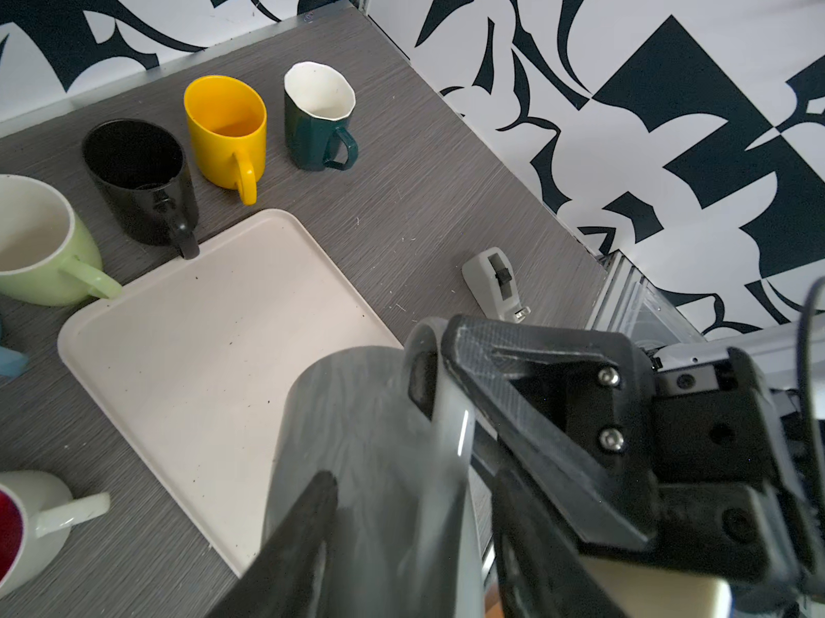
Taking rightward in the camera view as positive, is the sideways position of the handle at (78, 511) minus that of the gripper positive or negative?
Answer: Negative.
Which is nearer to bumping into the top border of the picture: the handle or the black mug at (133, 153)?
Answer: The black mug.
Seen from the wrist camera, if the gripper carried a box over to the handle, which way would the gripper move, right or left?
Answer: Left.
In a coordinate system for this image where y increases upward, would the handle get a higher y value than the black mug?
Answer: No.
